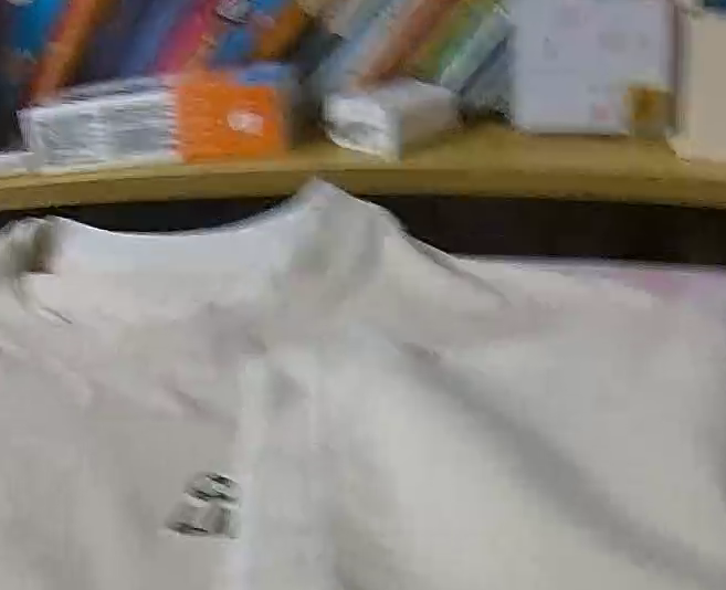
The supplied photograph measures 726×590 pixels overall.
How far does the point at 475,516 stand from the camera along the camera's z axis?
0.218 metres

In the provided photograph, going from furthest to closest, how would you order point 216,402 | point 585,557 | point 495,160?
point 495,160 → point 216,402 → point 585,557

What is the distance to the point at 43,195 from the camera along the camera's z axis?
1.413ft

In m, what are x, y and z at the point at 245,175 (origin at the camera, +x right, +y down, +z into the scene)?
(-0.058, -0.061, 0.410)

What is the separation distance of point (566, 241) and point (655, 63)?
0.351 ft

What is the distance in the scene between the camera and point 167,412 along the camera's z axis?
0.284m

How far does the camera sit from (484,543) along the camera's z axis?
211mm

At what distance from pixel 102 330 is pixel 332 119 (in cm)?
16.6

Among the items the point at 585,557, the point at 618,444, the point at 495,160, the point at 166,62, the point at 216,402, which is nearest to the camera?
the point at 585,557

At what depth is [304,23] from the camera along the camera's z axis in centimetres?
44.4

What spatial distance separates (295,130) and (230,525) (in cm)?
25.1

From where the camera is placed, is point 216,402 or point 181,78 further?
point 181,78

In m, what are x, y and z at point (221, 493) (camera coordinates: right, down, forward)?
(-0.043, 0.060, 0.244)

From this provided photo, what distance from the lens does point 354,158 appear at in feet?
1.338

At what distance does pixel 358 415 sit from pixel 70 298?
0.563ft

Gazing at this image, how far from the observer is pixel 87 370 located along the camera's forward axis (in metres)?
0.313

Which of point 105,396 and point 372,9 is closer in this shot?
point 105,396

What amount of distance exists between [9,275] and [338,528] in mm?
250

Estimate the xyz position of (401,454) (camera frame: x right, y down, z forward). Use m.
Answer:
(0.012, 0.048, 0.248)

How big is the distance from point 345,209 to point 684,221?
16.8cm

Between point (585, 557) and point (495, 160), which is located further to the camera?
point (495, 160)

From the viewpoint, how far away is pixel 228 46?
447 mm

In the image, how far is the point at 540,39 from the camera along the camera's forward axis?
0.400 m
